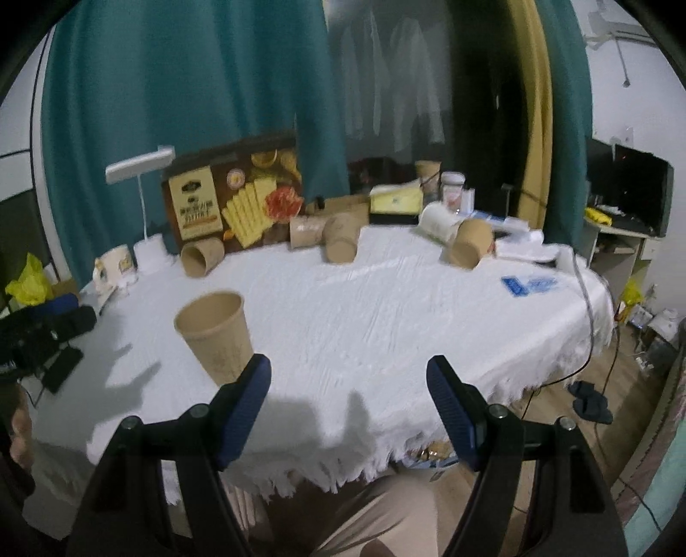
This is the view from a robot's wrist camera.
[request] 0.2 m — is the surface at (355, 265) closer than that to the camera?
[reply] No.
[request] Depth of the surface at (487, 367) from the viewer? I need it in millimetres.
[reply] 236
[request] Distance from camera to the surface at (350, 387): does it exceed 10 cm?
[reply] Yes.
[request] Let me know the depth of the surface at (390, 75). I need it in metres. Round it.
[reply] 0.91
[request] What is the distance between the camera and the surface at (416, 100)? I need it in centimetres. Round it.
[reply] 102
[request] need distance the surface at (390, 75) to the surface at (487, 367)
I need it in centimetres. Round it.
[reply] 125
